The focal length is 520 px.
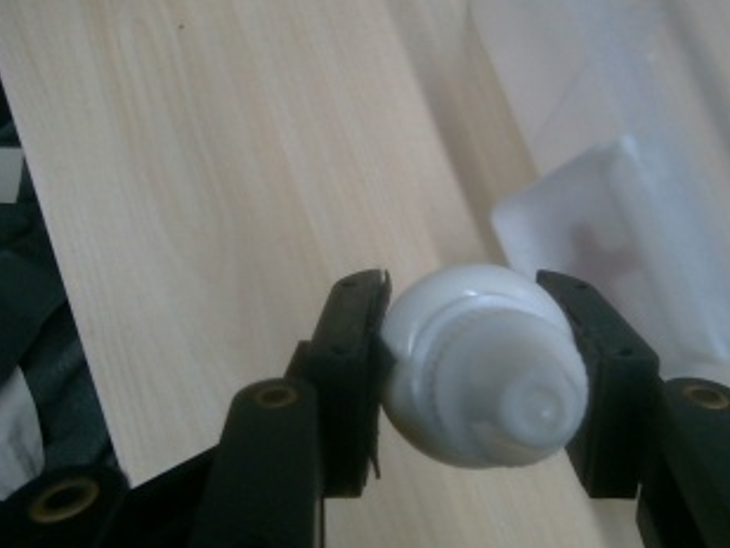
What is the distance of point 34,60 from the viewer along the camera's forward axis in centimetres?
24.7

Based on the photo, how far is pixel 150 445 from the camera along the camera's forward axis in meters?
0.226

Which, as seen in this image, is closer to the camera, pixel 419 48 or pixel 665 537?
pixel 665 537

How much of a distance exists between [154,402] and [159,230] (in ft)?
0.245

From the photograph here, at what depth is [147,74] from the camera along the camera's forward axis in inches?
9.52

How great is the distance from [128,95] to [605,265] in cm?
21.6

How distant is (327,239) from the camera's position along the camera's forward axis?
9.00 inches

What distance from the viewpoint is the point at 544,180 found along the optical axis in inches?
6.10

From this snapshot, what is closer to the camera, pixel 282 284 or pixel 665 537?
pixel 665 537

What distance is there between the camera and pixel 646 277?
0.453ft

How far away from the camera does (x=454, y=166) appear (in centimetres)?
22.7

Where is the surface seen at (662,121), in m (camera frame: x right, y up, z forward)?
(0.136, 0.070, 0.222)

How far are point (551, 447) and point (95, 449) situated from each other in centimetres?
31.8

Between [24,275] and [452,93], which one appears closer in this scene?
[452,93]

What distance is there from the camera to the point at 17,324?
28.5 cm

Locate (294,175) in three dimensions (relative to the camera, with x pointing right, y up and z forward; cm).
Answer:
(-3.1, 4.4, 23.2)

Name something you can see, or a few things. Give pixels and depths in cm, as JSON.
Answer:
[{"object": "small white screw-cap bottle", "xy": [478, 367], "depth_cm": 6.9}]

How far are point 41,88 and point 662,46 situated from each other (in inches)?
11.21
